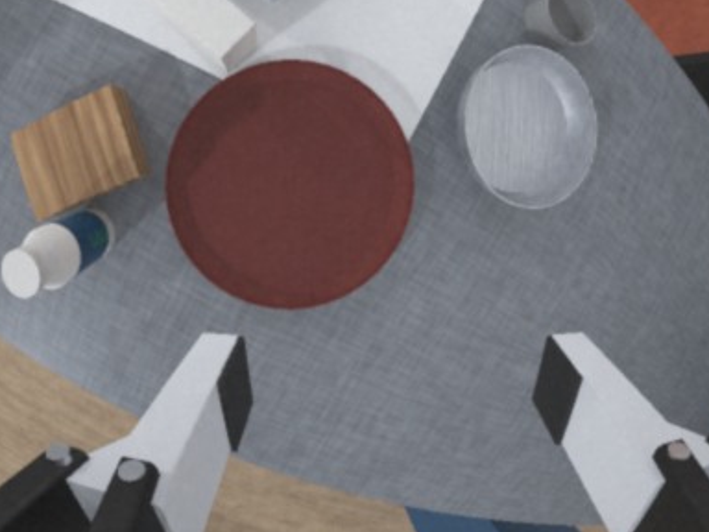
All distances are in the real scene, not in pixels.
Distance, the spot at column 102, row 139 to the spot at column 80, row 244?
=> 3.2 in
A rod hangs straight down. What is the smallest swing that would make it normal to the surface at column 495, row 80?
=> 0°
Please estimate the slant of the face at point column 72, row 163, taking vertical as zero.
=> 90°
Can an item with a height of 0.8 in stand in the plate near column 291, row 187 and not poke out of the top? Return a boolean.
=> False
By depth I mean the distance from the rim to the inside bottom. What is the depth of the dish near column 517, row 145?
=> 1.4 in
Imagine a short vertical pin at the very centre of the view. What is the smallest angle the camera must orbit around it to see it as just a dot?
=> 19°
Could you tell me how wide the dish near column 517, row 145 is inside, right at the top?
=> 5.6 in
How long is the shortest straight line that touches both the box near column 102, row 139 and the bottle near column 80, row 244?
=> 0.2 in
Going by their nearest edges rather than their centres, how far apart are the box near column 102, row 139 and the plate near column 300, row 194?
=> 0.6 in
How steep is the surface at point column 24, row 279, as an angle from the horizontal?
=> 0°
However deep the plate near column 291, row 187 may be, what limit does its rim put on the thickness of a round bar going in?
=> 7.9 in
